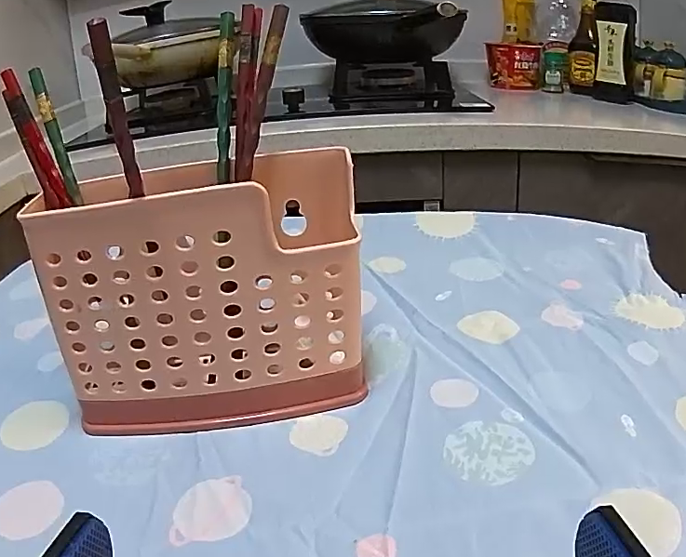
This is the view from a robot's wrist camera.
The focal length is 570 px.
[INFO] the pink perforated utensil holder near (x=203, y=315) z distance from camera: 31 cm.
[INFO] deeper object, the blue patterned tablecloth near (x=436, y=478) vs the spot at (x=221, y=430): The spot at (x=221, y=430).
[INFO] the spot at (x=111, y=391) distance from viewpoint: 32 cm.
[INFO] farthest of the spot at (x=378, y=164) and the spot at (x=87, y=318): The spot at (x=378, y=164).
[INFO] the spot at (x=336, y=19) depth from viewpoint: 97 cm.
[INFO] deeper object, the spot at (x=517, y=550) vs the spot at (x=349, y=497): The spot at (x=349, y=497).
